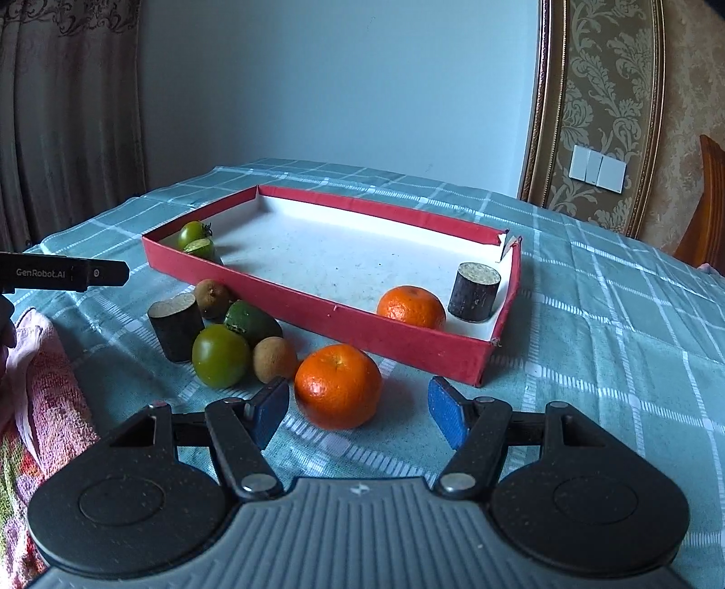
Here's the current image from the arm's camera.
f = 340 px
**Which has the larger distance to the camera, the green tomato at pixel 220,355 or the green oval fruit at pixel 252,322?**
green oval fruit

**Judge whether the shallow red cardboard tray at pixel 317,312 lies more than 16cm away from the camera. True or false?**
true

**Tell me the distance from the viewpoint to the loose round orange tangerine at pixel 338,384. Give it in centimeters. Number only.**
15.1

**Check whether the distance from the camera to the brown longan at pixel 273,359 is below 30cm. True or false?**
true

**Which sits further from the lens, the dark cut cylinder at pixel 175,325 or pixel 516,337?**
pixel 516,337

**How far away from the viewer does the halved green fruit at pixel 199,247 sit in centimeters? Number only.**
25.5

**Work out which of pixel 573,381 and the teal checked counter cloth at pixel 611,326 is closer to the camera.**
pixel 573,381

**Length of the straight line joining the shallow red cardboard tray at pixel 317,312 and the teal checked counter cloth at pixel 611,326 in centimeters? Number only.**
25.8

